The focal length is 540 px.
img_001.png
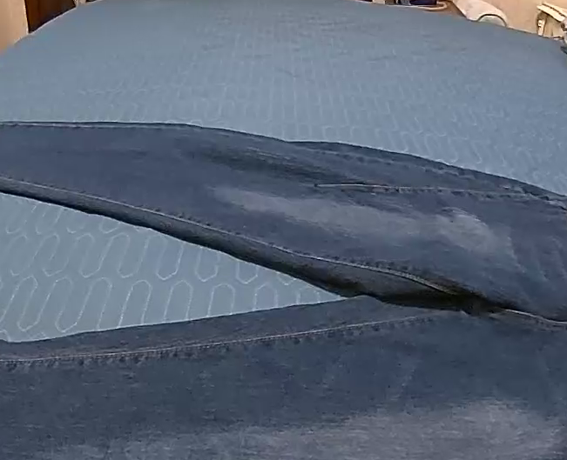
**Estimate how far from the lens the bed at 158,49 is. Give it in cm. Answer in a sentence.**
It's about 106 centimeters away.

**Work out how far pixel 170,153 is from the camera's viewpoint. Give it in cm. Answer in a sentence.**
I'd estimate 64 centimeters.

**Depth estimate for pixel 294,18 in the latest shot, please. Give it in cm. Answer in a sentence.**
The depth is 133 centimeters.

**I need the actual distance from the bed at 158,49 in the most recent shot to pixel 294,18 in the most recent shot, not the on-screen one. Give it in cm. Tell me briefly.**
About 43 centimeters apart.

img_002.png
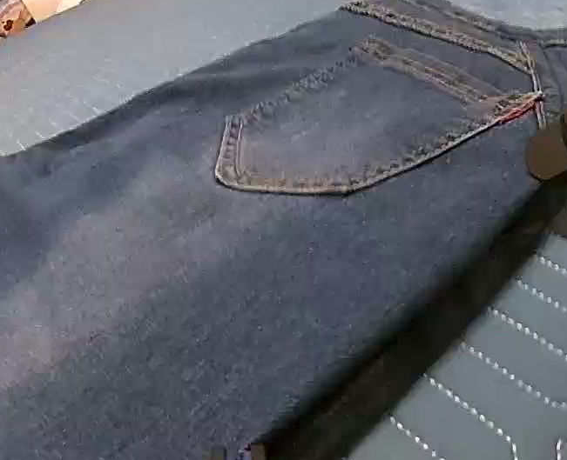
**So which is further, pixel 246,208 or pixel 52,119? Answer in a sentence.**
That's pixel 52,119.

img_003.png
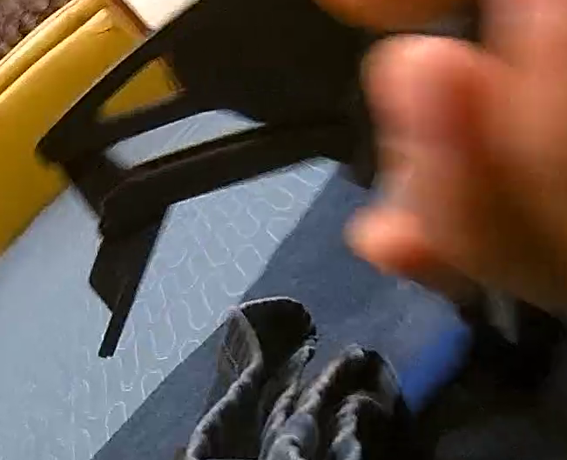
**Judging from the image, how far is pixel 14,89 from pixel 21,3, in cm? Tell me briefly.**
~250 centimeters

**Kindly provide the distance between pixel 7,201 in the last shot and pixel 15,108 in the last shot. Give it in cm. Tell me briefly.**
32 centimeters

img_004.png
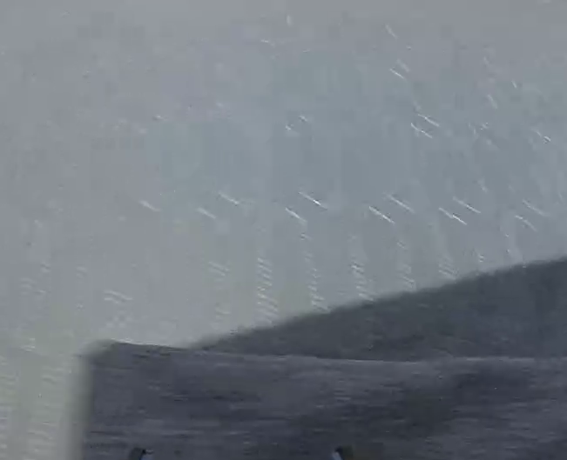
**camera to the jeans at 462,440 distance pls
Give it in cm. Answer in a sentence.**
I'd say 17 centimeters.

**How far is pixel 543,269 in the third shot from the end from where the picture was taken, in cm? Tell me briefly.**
About 20 centimeters from the camera.

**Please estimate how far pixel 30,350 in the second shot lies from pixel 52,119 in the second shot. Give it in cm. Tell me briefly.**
About 37 centimeters apart.

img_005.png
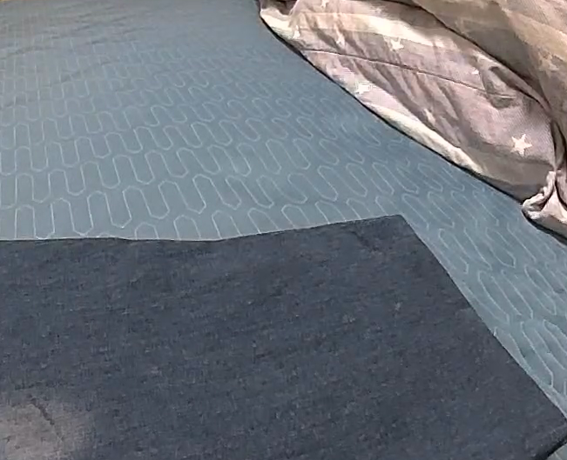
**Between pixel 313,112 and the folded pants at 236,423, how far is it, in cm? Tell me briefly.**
Around 56 centimeters.

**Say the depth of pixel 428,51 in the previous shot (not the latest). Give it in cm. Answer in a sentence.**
It's roughly 40 centimeters from the lens.

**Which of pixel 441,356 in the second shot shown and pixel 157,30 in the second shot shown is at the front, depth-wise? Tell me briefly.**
pixel 441,356 in the second shot shown

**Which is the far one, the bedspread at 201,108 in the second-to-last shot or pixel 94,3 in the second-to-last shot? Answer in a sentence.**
The more distant is pixel 94,3 in the second-to-last shot.

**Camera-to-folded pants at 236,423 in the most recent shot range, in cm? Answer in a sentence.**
Its depth is about 28 centimeters.

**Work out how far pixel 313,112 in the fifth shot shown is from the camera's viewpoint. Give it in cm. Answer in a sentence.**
Its depth is about 76 centimeters.

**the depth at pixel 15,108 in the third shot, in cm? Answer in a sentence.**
The camera is 147 centimeters from pixel 15,108 in the third shot.

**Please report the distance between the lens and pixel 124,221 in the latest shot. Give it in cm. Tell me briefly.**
About 47 centimeters.

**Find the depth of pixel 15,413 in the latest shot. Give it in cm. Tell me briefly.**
Roughly 25 centimeters from the viewpoint.

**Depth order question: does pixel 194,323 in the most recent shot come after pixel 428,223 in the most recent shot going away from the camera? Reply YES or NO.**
NO

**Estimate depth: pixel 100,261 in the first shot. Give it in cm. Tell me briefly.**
49 centimeters or so.

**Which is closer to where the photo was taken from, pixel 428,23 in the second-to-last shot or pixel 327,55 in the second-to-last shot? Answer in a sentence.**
Pixel 327,55 in the second-to-last shot is the nearer one.

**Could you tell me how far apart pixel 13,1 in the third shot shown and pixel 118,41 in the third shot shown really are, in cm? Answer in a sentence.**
They're about 252 centimeters apart.

